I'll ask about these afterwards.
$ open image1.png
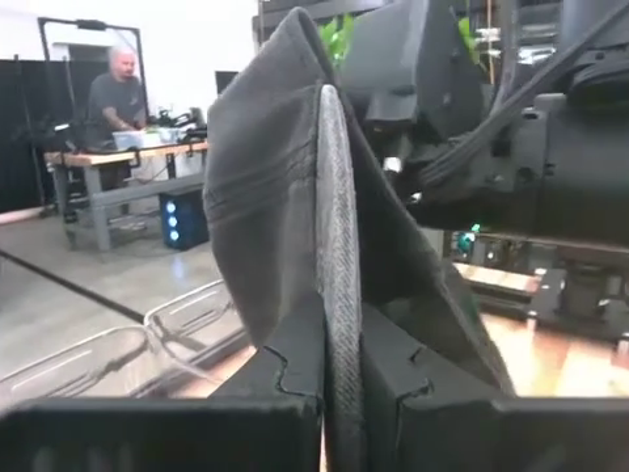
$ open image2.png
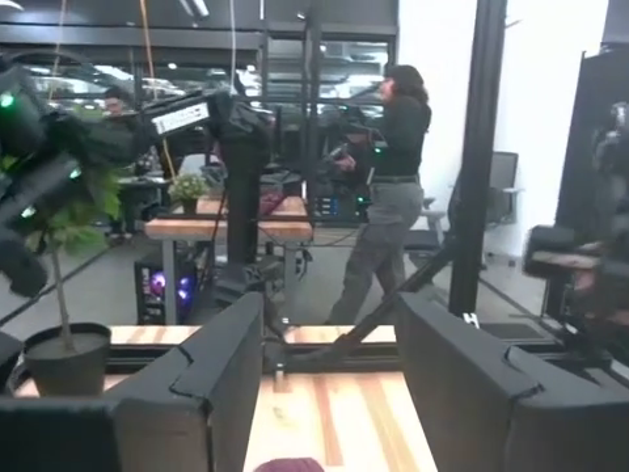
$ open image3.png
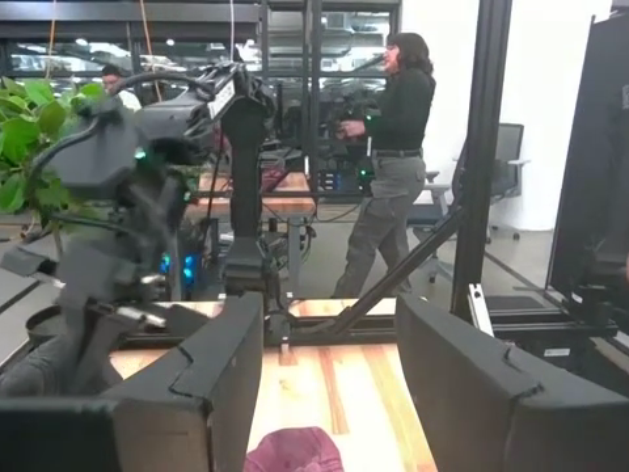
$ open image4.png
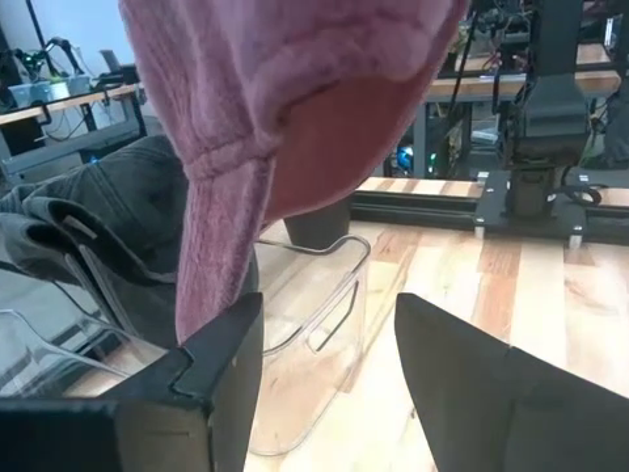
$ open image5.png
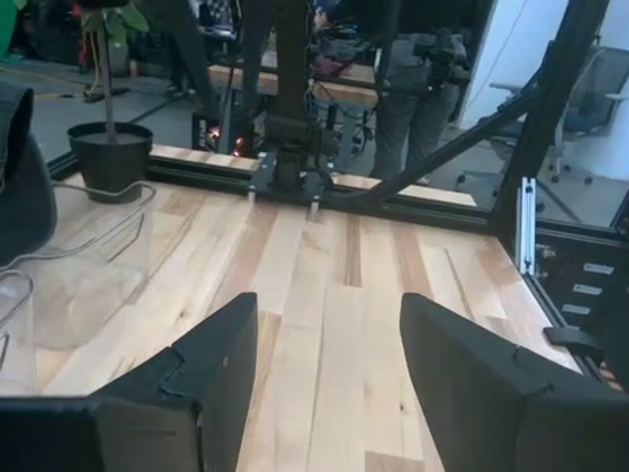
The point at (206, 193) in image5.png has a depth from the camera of 2 ft.
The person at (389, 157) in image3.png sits 7 ft from the camera.
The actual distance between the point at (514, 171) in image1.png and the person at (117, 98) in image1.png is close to 13 ft.
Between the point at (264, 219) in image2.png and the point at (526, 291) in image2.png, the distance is 8 ft.
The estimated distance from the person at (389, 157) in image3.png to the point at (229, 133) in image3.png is 5 ft.
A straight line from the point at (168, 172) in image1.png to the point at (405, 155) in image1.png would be 13 ft long.
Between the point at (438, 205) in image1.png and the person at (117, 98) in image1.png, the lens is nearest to the point at (438, 205) in image1.png.
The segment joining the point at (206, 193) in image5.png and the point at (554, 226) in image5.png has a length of 2 ft.
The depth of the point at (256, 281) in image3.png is 2 ft.
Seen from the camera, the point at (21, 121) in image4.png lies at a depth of 10 ft.
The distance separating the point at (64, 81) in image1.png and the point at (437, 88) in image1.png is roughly 14 ft.
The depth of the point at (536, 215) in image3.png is 12 ft.
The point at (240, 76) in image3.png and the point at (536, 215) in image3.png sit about 12 ft from each other.
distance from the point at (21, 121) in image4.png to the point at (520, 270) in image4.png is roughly 11 ft
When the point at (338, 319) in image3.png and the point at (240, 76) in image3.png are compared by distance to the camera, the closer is the point at (240, 76) in image3.png.
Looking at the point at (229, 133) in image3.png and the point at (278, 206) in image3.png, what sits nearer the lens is the point at (229, 133) in image3.png.
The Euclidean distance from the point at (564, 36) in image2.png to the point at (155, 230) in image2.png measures 11 ft.
